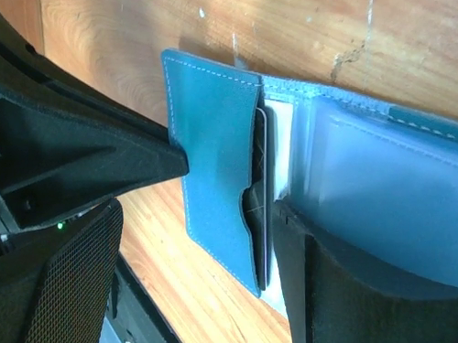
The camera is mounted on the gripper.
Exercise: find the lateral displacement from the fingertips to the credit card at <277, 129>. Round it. right 3cm
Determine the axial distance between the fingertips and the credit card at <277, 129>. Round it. 1cm
